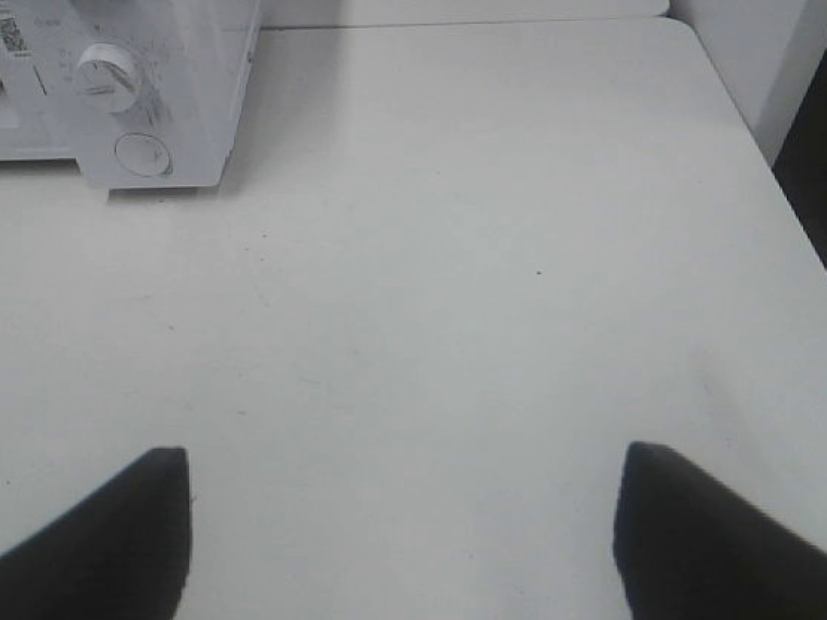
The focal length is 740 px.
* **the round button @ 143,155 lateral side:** left
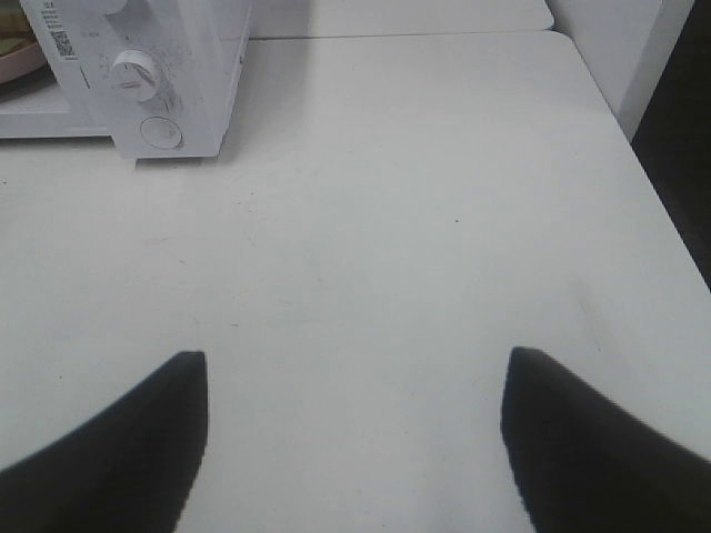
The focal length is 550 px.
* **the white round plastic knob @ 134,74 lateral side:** left
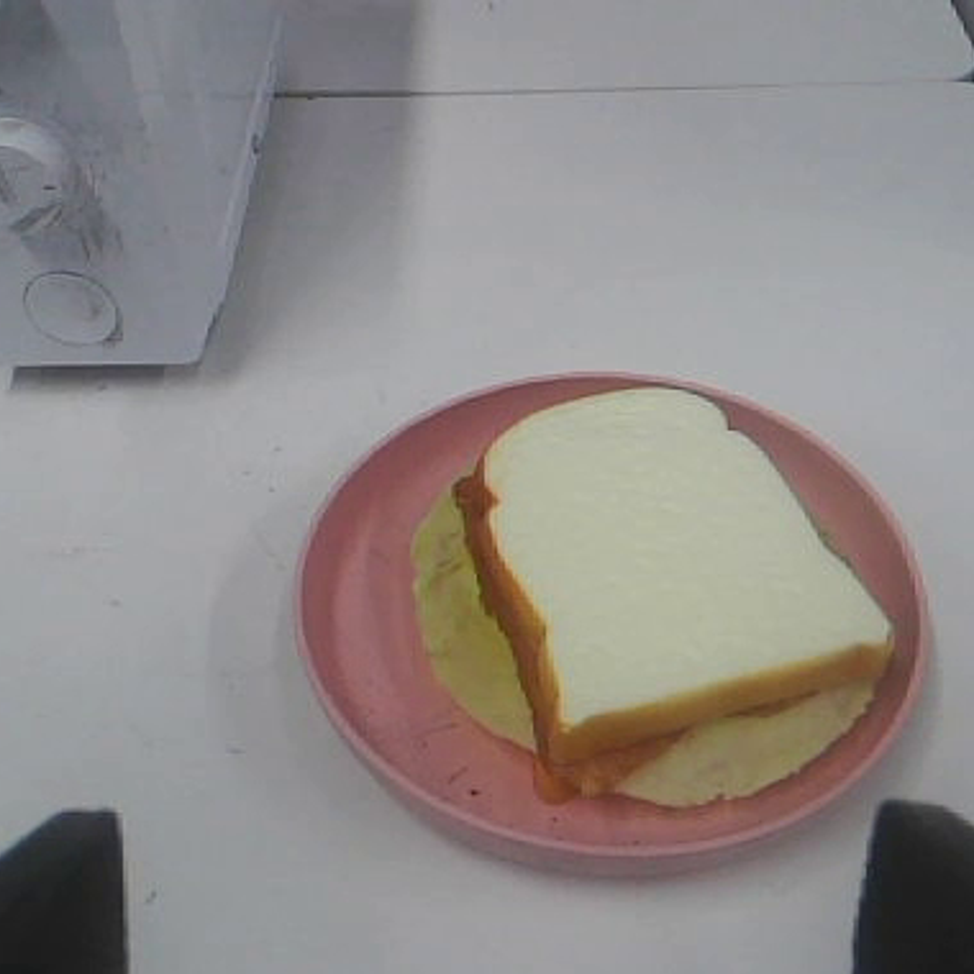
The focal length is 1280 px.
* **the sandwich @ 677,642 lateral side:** right
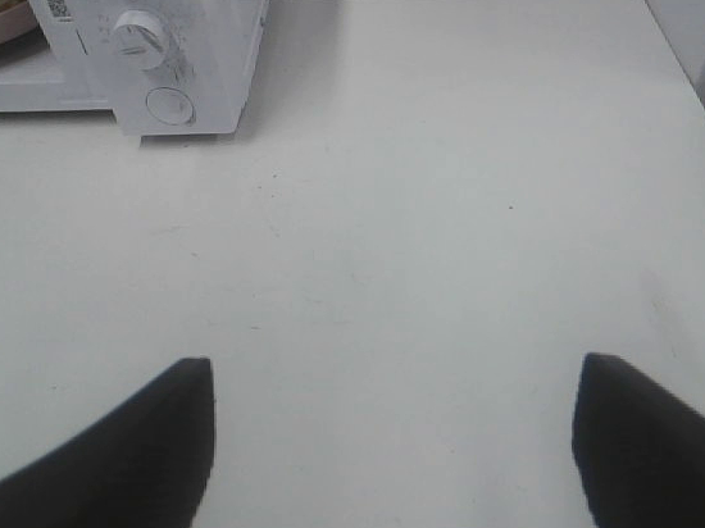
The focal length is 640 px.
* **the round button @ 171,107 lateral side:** left
